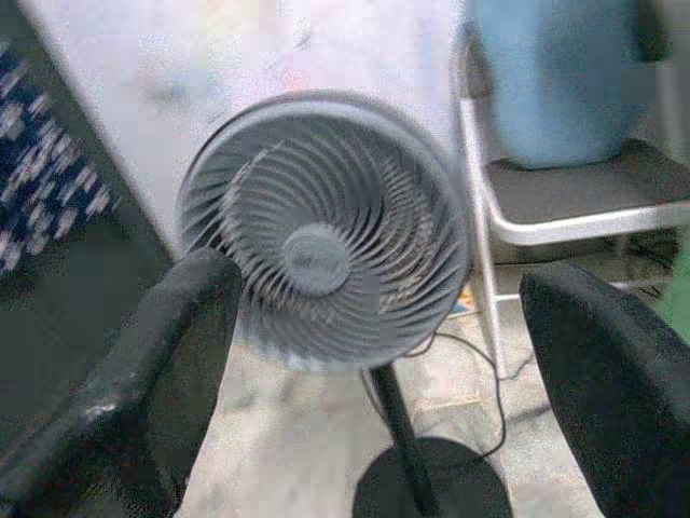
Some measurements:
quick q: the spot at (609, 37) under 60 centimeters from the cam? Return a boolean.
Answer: False
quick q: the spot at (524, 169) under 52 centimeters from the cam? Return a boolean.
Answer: False
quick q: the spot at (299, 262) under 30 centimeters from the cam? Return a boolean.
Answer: False
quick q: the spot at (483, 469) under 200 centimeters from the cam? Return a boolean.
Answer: True
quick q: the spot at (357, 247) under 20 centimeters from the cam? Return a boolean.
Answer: False
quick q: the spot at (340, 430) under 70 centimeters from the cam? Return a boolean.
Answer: False
